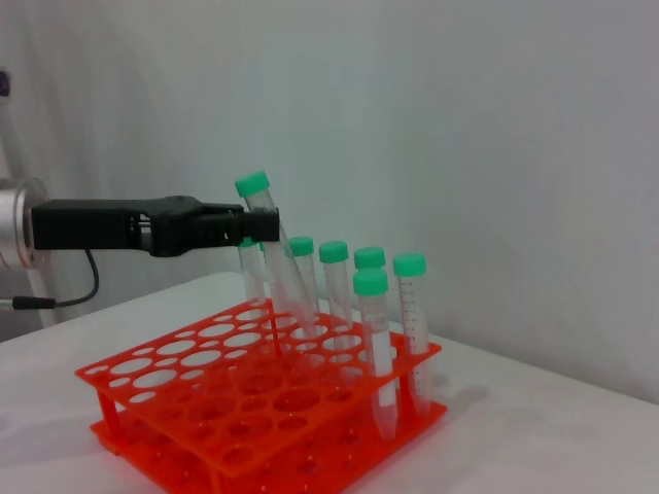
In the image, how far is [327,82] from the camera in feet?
1.948

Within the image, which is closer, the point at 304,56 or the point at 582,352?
the point at 582,352

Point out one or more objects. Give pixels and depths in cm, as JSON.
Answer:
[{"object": "test tube", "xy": [277, 253], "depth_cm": 46.6}]

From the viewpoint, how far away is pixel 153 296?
0.772 metres

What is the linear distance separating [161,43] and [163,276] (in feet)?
1.154

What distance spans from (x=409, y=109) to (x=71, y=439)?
37.2 centimetres

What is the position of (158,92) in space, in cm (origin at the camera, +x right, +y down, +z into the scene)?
(-23.7, -20.8, 83.2)

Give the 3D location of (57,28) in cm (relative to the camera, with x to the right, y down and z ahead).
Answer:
(-44.8, -35.4, 101.0)

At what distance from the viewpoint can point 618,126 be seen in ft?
1.343

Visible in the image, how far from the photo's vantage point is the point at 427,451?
406mm

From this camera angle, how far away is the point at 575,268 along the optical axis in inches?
18.05

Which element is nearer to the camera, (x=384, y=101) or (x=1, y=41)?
(x=384, y=101)

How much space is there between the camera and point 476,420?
434 mm

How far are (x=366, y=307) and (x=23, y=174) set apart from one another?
110.9cm

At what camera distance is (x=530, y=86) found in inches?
17.54

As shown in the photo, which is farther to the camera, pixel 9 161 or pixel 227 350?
pixel 9 161

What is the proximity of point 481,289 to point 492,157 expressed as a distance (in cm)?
11.4

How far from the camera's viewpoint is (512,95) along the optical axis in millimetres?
458
